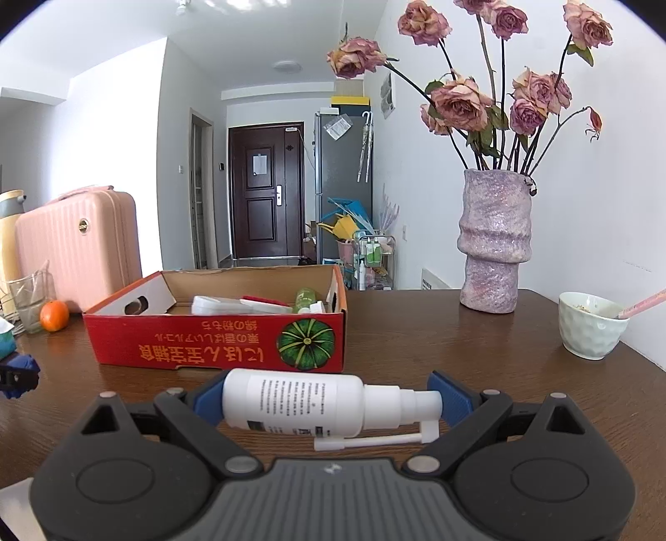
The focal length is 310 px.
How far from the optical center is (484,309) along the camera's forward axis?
487 mm

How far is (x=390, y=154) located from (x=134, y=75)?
8.444ft

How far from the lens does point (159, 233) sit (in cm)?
247.0

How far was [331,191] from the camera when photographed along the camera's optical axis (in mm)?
2900

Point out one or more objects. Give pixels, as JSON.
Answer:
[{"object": "small green-capped bottle", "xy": [306, 296]}]

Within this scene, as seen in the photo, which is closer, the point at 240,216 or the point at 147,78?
the point at 147,78

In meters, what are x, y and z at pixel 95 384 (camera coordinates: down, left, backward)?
(0.099, 0.280, -0.274)

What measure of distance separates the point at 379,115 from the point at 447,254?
178.1 centimetres

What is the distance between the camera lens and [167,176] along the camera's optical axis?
252.8 centimetres

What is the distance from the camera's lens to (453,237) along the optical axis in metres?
1.136

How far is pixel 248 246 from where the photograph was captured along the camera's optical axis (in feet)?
15.489

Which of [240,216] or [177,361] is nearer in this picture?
[177,361]

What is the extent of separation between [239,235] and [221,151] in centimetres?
136.8

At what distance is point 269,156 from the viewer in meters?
4.291

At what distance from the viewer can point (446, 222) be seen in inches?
46.84

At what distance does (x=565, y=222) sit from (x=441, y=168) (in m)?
0.803

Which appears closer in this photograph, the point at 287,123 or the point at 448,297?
the point at 448,297

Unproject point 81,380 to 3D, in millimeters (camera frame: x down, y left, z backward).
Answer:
(98, 309, -276)
